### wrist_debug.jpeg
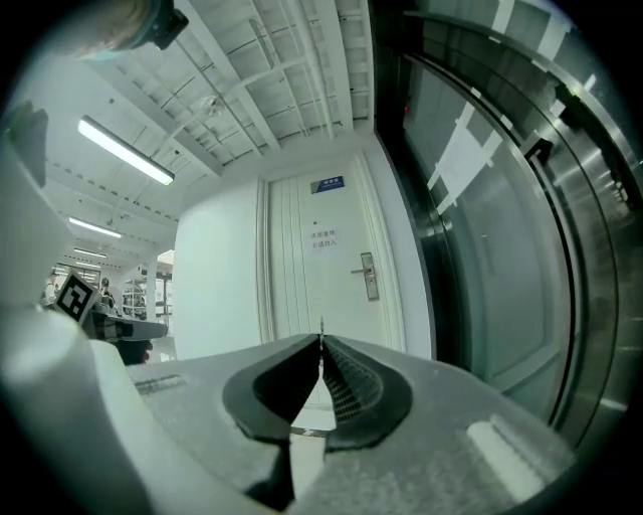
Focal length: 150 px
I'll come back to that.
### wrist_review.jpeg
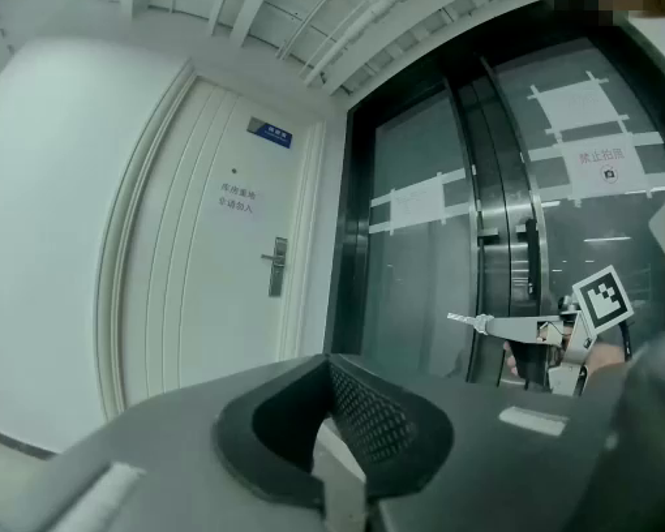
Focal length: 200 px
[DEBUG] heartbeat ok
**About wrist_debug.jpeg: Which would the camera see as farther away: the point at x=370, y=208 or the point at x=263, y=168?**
the point at x=263, y=168

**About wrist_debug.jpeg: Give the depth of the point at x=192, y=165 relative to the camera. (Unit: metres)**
1.57 m

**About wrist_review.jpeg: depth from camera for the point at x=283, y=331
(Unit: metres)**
1.07 m

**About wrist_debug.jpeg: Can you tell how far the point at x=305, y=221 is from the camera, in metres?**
1.22 m

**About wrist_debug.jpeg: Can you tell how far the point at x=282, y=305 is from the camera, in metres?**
1.13 m

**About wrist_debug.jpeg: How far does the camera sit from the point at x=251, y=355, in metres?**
0.07 m

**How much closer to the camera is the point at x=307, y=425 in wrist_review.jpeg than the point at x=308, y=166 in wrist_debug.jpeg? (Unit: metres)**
1.21 m

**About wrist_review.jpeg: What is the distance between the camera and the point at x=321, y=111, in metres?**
1.25 m

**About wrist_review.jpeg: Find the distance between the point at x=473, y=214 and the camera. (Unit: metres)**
0.67 m

